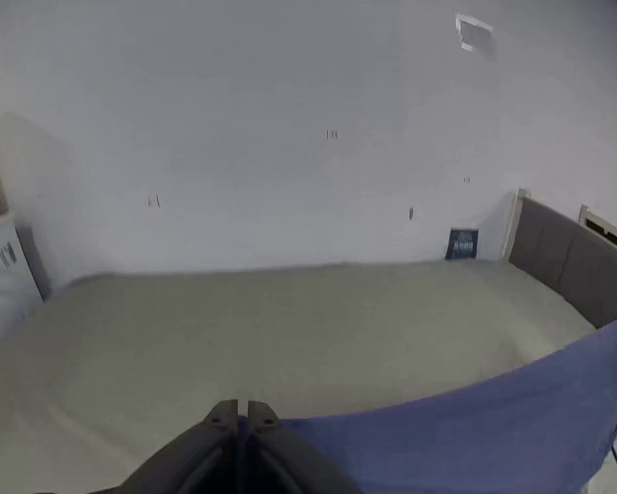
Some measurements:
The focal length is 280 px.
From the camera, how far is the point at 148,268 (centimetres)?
99.1 cm
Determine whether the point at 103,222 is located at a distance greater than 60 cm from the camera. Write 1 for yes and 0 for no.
1
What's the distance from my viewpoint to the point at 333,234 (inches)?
42.6 in
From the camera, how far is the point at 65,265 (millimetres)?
904 mm
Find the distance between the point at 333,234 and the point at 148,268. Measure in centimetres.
73.7 cm
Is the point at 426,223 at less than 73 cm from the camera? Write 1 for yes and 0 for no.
0
